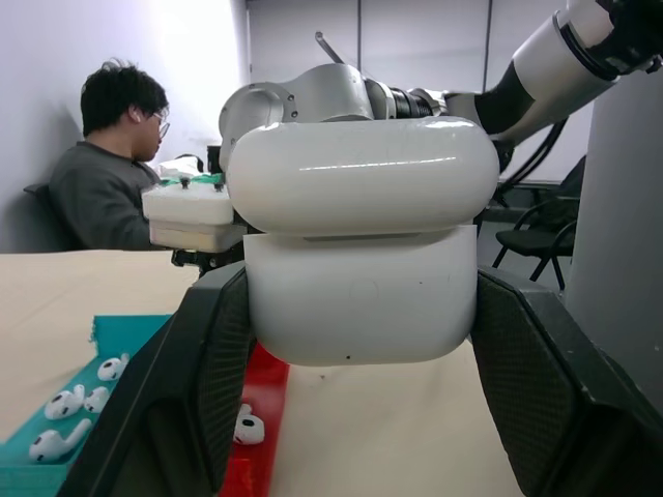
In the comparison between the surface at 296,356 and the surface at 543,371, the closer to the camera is the surface at 543,371.
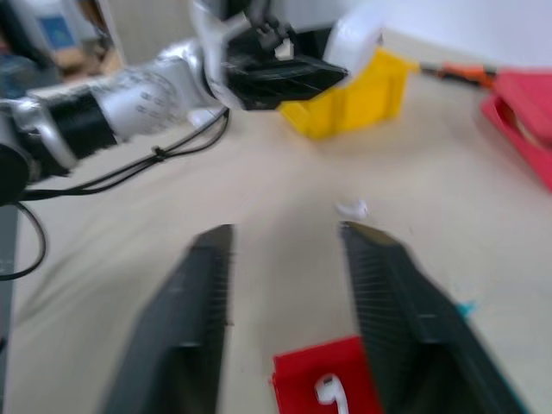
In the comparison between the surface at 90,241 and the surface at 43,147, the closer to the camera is the surface at 43,147.
